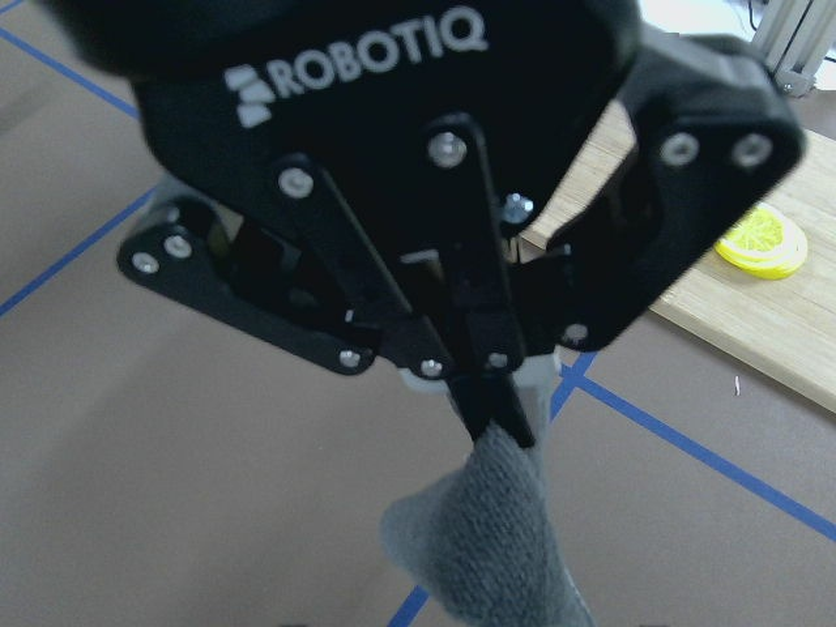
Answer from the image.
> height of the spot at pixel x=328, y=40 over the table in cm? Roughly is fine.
It's 34 cm up.
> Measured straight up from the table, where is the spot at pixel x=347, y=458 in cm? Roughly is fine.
Its height is 0 cm.
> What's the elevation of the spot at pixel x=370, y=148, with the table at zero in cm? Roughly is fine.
Its height is 32 cm.
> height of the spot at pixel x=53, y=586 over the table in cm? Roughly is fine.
It's 0 cm up.
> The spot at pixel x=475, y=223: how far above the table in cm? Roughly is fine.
It's 30 cm up.
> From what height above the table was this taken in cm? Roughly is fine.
The camera is at 39 cm.
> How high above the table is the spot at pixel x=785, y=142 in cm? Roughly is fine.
It's 32 cm up.
